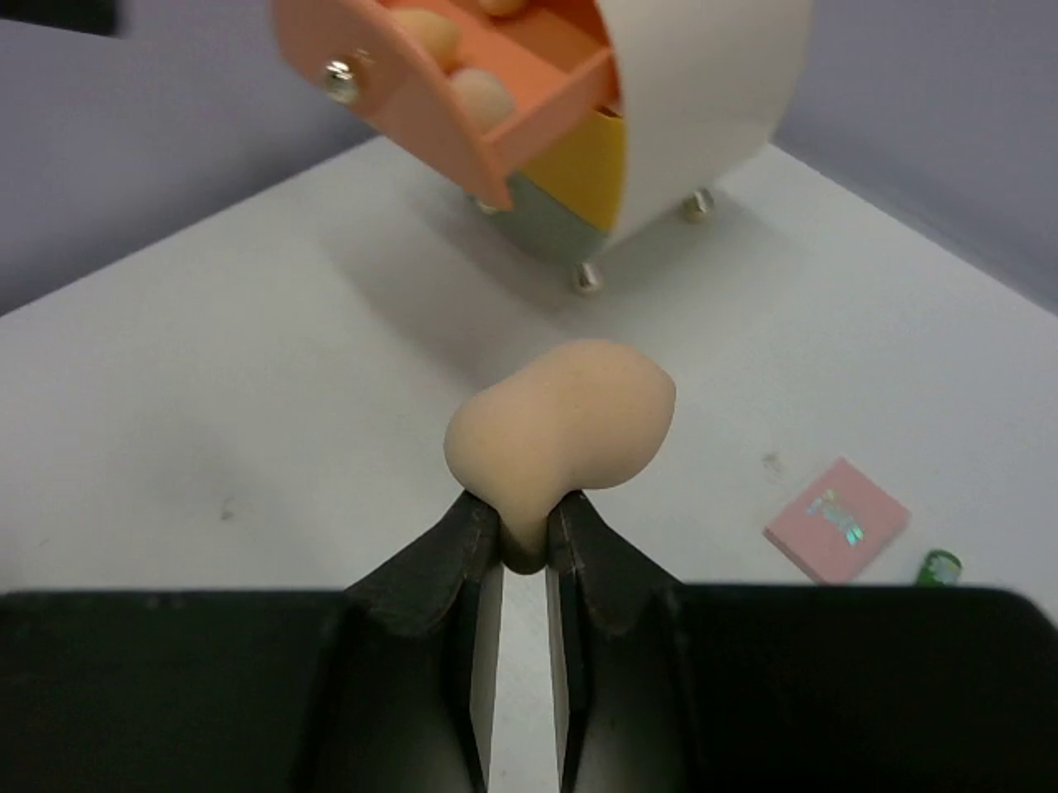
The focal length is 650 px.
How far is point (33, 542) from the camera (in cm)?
41.4
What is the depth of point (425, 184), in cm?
59.4
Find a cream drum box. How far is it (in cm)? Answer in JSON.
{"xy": [695, 99], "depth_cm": 37.5}
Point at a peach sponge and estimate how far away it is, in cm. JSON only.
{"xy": [564, 433], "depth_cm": 12.0}
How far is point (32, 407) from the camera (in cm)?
47.4
